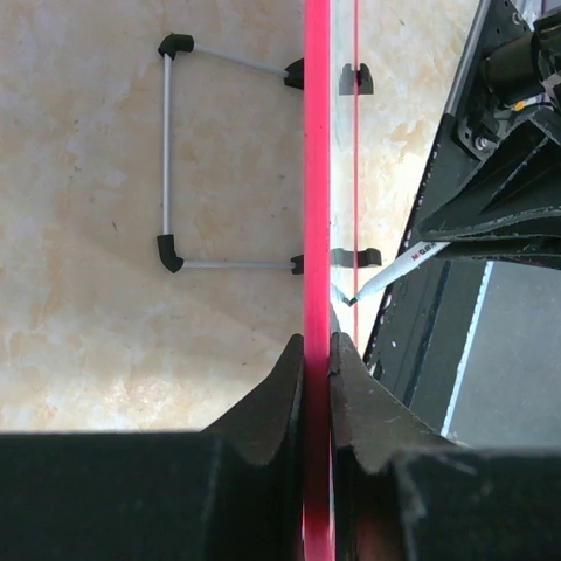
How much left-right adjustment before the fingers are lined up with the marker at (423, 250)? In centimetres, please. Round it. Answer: Maybe 6 centimetres to the right.
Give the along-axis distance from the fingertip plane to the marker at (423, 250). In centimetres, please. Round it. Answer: Approx. 11 centimetres.
